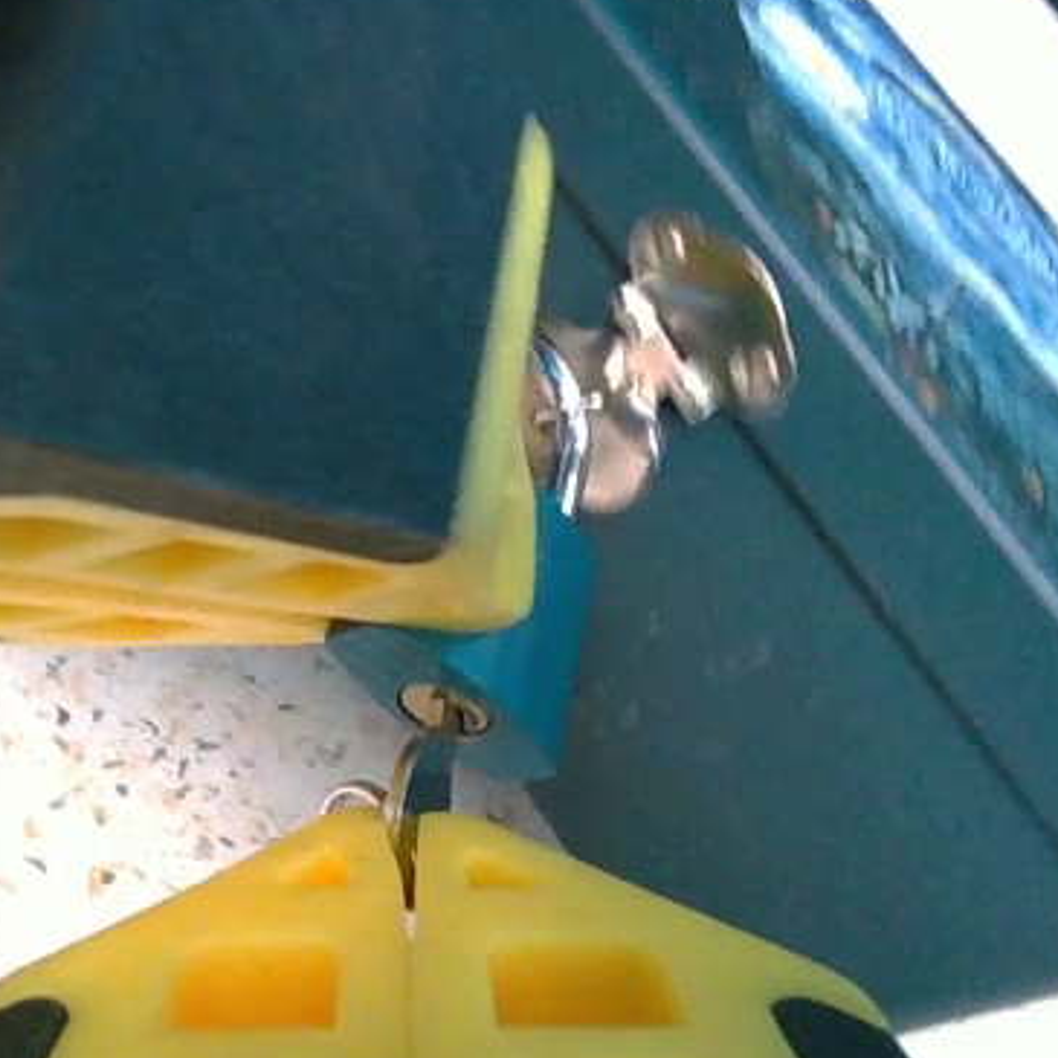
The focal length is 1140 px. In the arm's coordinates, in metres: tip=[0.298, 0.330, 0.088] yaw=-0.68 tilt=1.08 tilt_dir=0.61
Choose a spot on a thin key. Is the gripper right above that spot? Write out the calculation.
Thin key: at (418, 769)
Spot straight below the gripper: (158, 983)
Gap right in the picture ≈ 0.000 m
Gap up in the picture ≈ 0.009 m
Picture right, in the arm's axes = (cos(yaw), sin(yaw)) = (cos(-0.68), sin(-0.68)) = (0.778, -0.629)
Picture up, in the arm's axes = (-sin(yaw), cos(yaw)) = (0.629, 0.778)
Move = gap right × picture right + gap up × picture up = 0.000 × (0.778, -0.629) + 0.009 × (0.629, 0.778) = (0.006, 0.007) m
Target = tip + move = (0.298, 0.330) + (0.006, 0.007) = (0.304, 0.337) m
Length of the move = √(0.006² + 0.007²) = 0.009 m
Lined up (within 0.02 m)? 0.009 < 0.02, so yes
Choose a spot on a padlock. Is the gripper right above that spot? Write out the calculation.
Padlock: at (534, 618)
Spot straight below the gripper: (158, 983)
Gap right in the picture ≈ 0.009 m
Gap up in the picture ≈ 0.021 m
Picture right, in the arm's axes = (cos(yaw), sin(yaw)) = (cos(-0.68), sin(-0.68)) = (0.778, -0.629)
Picture up, in the arm's axes = (-sin(yaw), cos(yaw)) = (0.629, 0.778)
Move = gap right × picture right + gap up × picture up = 0.009 × (0.778, -0.629) + 0.021 × (0.629, 0.778) = (0.020, 0.011) m
Target = tip + move = (0.298, 0.330) + (0.020, 0.011) = (0.318, 0.341) m
Length of the move = √(0.020² + 0.011²) = 0.023 m
Lined up (within 0.02 m)? 0.023 ≥ 0.02, so no
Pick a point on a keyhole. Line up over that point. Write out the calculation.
Keyhole: at (447, 708)
Spot straight below the gripper: (158, 983)
Gap right in the picture ≈ 0.002 m
Gap up in the picture ≈ 0.013 m
Picture right, in the arm's axes = (cos(yaw), sin(yaw)) = (cos(-0.68), sin(-0.68)) = (0.778, -0.629)
Picture up, in the arm's axes = (-sin(yaw), cos(yaw)) = (0.629, 0.778)
Move = gap right × picture right + gap up × picture up = 0.002 × (0.778, -0.629) + 0.013 × (0.629, 0.778) = (0.010, 0.009) m
Target = tip + move = (0.298, 0.330) + (0.010, 0.009) = (0.308, 0.339) m
Length of the move = √(0.010² + 0.009²) = 0.013 m
Lined up before moving (within 0.02 m)? 0.013 < 0.02, so yes
